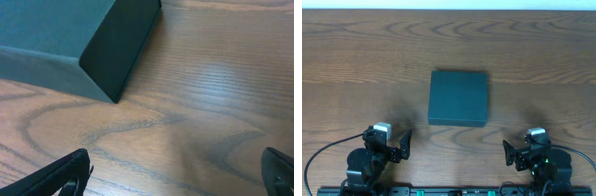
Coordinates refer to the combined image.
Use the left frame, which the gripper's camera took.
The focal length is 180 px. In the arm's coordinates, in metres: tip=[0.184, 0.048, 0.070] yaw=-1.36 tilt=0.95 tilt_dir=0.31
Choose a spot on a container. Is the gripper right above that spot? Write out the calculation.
Container: pixel (71, 38)
Spot straight below the gripper: (184, 176)
Gap right in the image ≈ -0.092 m
Gap up in the image ≈ 0.106 m
Image right, in the arm's axes = (cos(yaw), sin(yaw)) = (cos(-1.36), sin(-1.36)) = (0.209, -0.978)
Image up, in the arm's axes = (-sin(yaw), cos(yaw)) = (0.978, 0.209)
Move = gap right · image right + gap up · image up = -0.092 · (0.209, -0.978) + 0.106 · (0.978, 0.209) = (0.084, 0.112) m
Goal = tip + move = (0.184, 0.048) + (0.084, 0.112) = (0.268, 0.160) m
Distance to move = √(0.084² + 0.112²) = 0.140 m
Lined up (within 0.02 m)? 0.140 ≥ 0.02, so no
